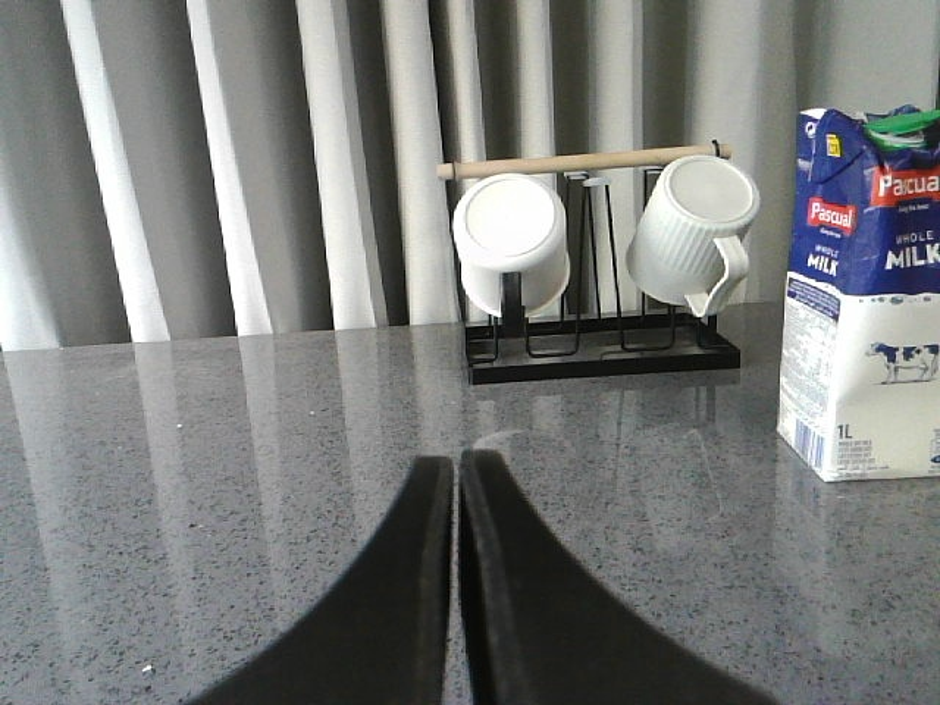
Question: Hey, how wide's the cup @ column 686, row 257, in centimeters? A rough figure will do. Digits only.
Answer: 8

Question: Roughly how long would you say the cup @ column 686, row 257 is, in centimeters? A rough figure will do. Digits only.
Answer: 12

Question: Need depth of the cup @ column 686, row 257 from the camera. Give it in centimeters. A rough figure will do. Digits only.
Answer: 55

